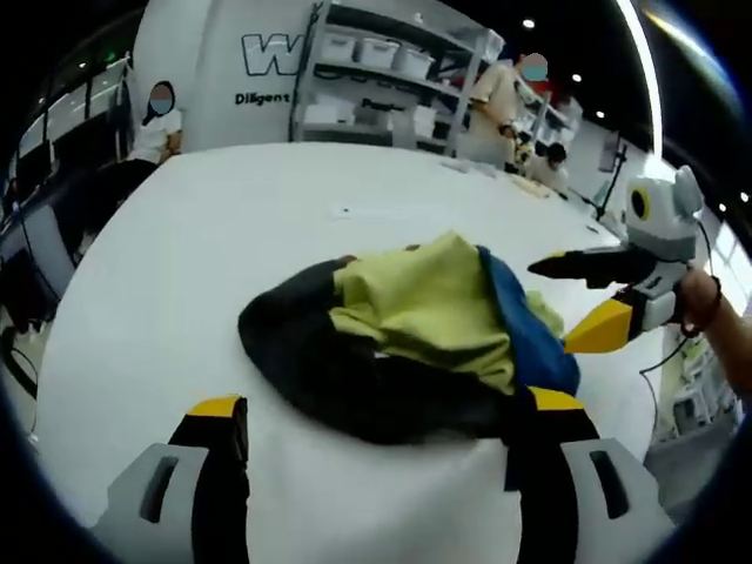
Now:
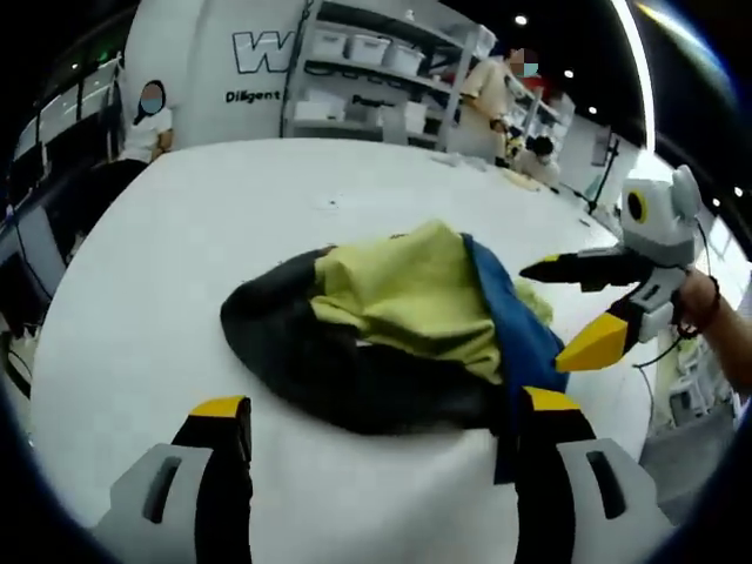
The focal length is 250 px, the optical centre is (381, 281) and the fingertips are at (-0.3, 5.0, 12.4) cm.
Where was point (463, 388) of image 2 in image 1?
[477, 399]
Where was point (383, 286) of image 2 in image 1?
[401, 298]
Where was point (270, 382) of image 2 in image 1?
[282, 390]
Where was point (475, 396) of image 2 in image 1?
[488, 407]
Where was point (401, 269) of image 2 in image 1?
[418, 282]
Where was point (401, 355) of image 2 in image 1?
[417, 366]
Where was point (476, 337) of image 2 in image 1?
[491, 350]
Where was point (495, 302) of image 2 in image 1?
[509, 315]
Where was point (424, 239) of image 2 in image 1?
[440, 252]
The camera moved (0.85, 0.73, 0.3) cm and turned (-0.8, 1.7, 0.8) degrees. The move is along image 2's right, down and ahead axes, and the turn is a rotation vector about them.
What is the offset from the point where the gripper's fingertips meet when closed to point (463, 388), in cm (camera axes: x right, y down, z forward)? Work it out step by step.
Same point in image 1: (477, 399)
Lens distortion: too large to triangulate
Depth by eye ~ 16.3 cm
Right of the camera ~ 5.9 cm
Down from the camera ~ 7.7 cm
Offset = (right, down, depth) - fingertips = (5.9, 7.7, 16.3) - (-0.3, 5.0, 12.4) = (6.2, 2.7, 3.9) cm
Is that point where the fingertips would close? no
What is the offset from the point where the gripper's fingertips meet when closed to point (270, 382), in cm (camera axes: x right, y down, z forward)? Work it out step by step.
Same point in image 1: (282, 390)
Lens distortion: too large to triangulate
Depth by eye ~ 14.8 cm
Right of the camera ~ -7.5 cm
Down from the camera ~ 6.9 cm
Offset = (right, down, depth) - fingertips = (-7.5, 6.9, 14.8) - (-0.3, 5.0, 12.4) = (-7.2, 1.9, 2.4) cm
Is that point where the fingertips would close? no
